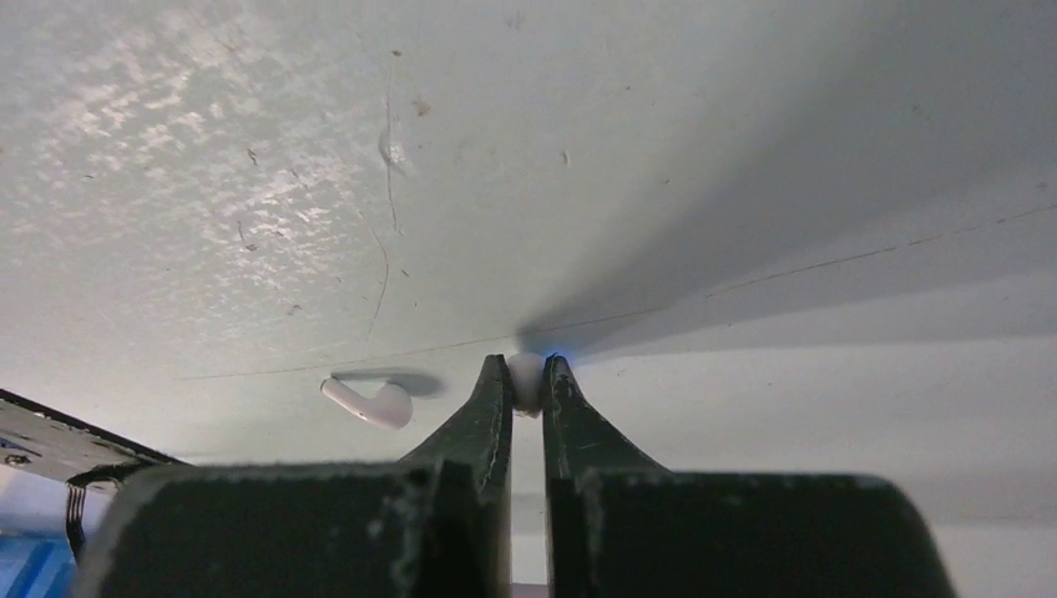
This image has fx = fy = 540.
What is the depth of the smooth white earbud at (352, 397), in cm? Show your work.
Actual size ≈ 3.1 cm
Edges: (321, 390), (411, 410)
Size in the image = √((411 - 321)² + (410 - 390)²) = 92 px
Distance from the camera = focal length · actual size / size in the image = 540 · 3.1 / 92 = 18.2 cm
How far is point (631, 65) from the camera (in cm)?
8.0
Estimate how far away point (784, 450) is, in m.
0.196
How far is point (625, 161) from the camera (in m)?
0.095
